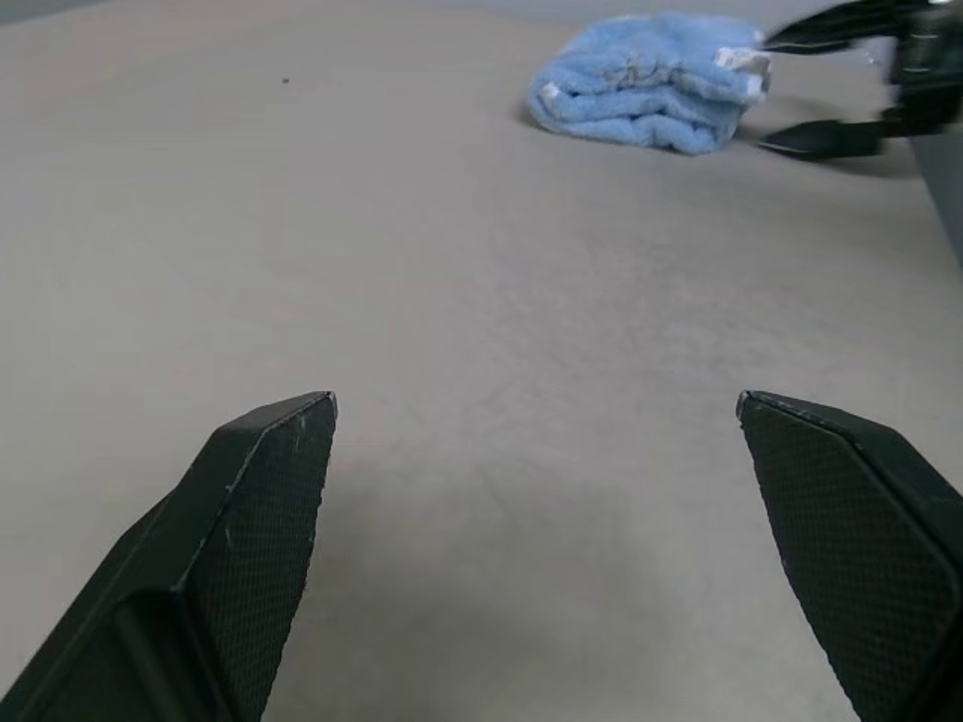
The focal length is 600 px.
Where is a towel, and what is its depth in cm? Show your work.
Location: (670, 81)
Opposite edges: (551, 60), (765, 95)
Size in the image = sqrt((765 - 551)**2 + (95 - 60)**2) = 217 px
Actual size ~ 14.5 cm
Depth = focal length * actual size / size in the image = 600 * 14.5 / 217 = 40.1 cm
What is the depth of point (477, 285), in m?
0.277
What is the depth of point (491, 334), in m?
0.249
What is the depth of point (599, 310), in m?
0.266
